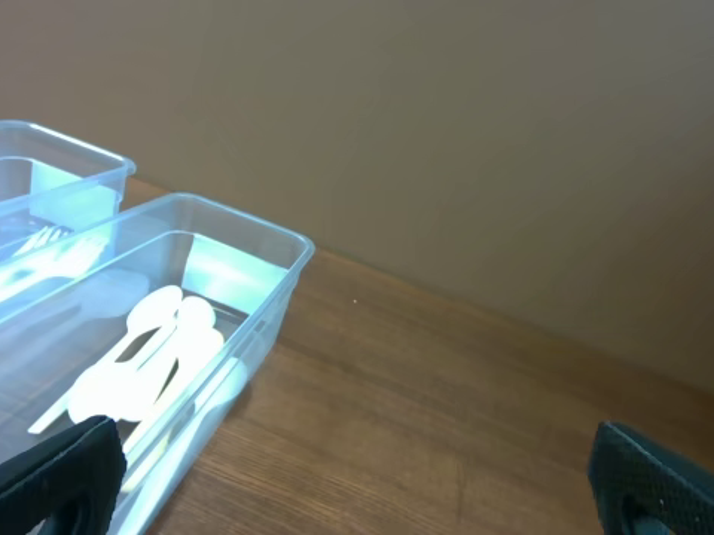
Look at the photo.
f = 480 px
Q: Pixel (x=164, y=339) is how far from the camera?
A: 36.2 cm
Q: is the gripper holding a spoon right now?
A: No, there's nothing between the gripper fingers.
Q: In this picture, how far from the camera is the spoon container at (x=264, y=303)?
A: 30.1 cm
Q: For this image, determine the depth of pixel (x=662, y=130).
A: 50.8 cm
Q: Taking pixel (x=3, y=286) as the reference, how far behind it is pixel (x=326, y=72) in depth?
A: 20.6 cm
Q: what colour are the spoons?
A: white
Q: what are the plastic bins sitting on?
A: a brown wooden surface
